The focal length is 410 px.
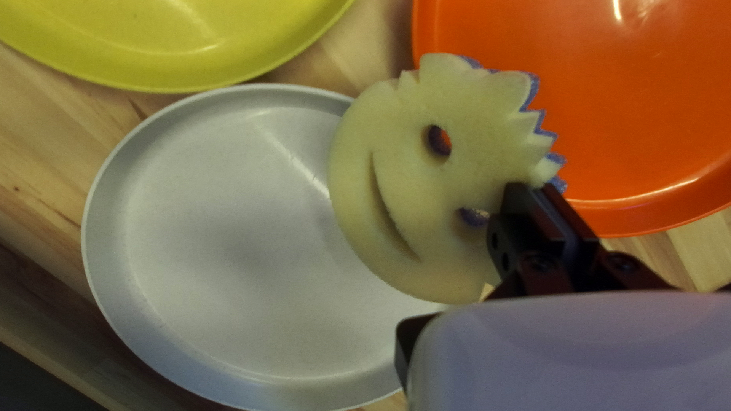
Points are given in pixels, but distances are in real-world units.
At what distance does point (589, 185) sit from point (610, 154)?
2.2 cm

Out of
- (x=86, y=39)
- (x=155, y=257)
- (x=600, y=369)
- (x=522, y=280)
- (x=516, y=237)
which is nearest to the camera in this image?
(x=600, y=369)

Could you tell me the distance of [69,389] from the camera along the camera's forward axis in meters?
0.328

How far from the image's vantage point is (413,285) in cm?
18.6

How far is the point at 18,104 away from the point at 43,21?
0.054 meters

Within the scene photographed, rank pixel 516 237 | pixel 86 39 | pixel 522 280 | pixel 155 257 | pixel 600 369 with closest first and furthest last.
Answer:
pixel 600 369, pixel 522 280, pixel 516 237, pixel 86 39, pixel 155 257

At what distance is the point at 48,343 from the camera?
1.007ft

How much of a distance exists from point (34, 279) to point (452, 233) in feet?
0.954

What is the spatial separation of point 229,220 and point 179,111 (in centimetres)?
7.7

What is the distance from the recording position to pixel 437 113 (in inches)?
6.05

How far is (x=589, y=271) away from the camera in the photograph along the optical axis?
116mm

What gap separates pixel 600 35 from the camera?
0.734 feet

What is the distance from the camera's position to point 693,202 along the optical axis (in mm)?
250

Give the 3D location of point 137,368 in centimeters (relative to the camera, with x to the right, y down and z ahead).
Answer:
(-17.9, 12.1, 32.0)

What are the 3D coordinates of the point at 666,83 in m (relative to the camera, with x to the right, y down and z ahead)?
(0.173, -0.075, 0.234)

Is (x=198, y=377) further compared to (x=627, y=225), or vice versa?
(x=198, y=377)

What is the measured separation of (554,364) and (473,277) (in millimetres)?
104

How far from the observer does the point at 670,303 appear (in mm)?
77

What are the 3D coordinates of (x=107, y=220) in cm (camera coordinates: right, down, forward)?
(-15.8, 0.4, 25.0)

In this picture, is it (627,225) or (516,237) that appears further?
(627,225)

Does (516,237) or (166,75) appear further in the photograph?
(166,75)

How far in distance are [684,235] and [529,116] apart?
0.225 metres

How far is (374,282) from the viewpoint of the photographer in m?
0.288
